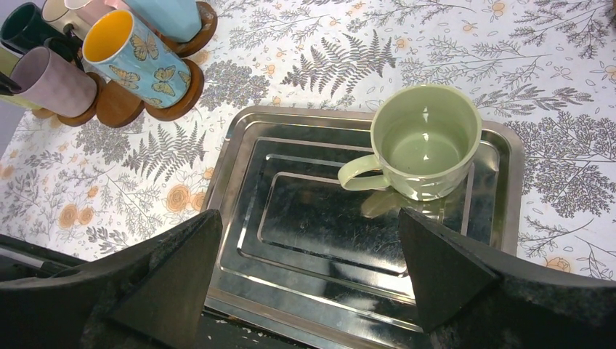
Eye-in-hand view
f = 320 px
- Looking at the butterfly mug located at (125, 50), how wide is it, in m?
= 0.081
